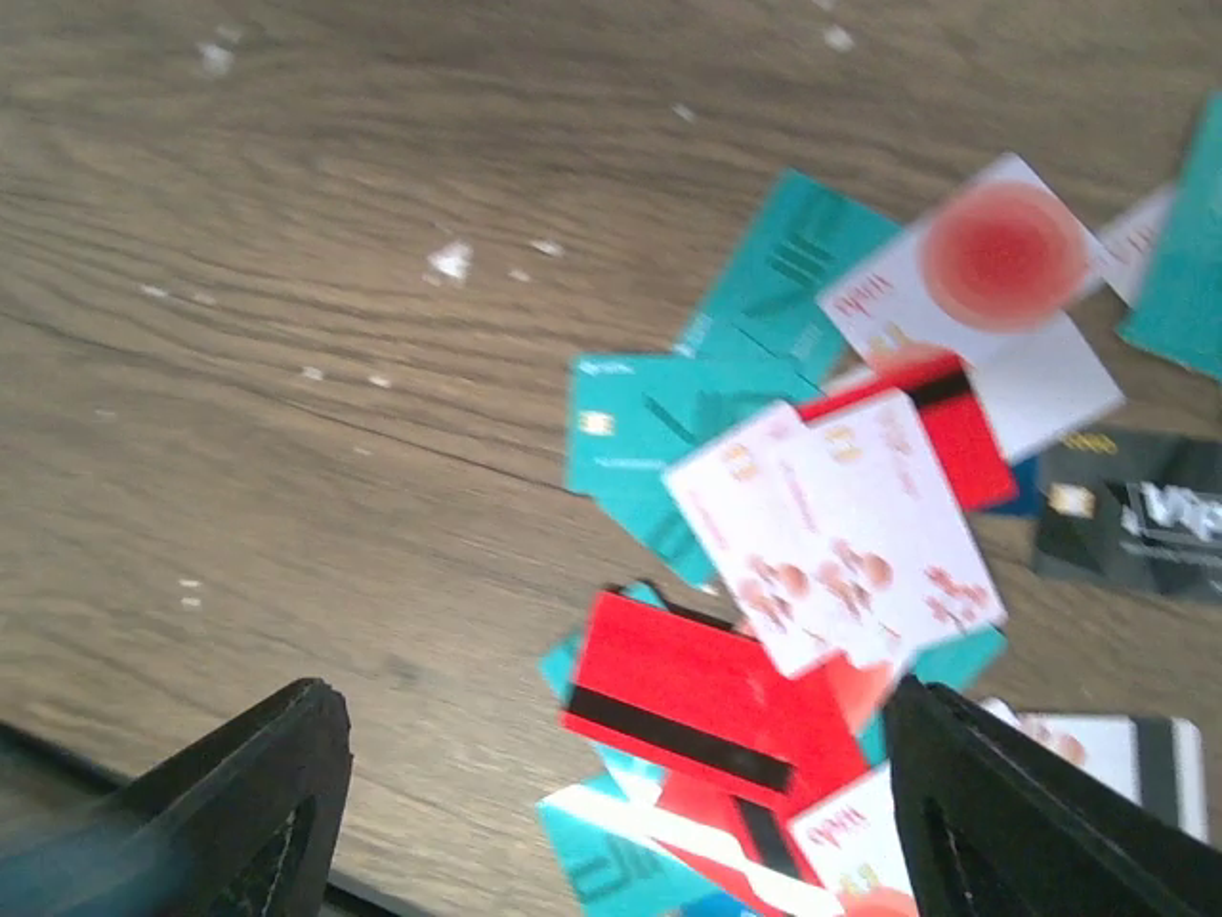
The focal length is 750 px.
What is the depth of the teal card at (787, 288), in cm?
28.0
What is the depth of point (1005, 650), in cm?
25.3
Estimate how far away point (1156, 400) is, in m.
0.247
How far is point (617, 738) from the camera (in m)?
0.277
